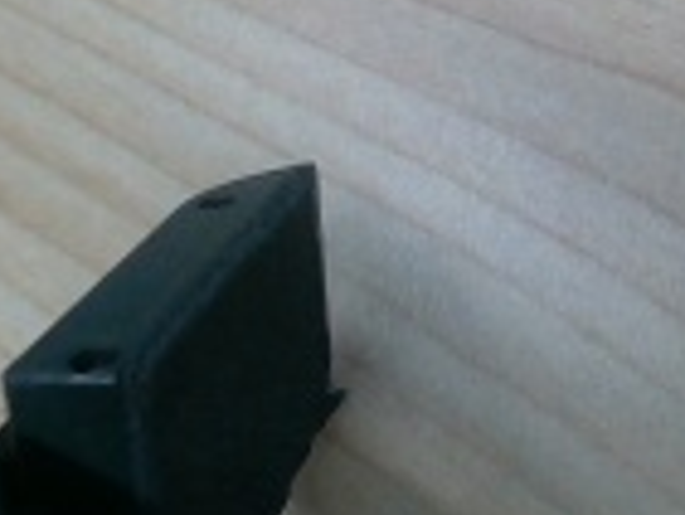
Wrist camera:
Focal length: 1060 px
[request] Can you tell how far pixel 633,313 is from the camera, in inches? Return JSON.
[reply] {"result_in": 4.1}
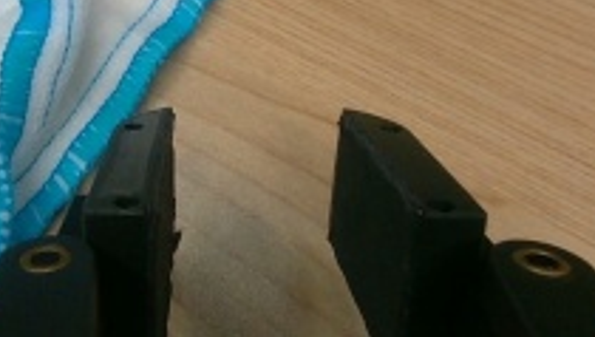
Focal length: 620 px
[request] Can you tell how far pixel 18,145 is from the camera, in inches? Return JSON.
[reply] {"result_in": 4.6}
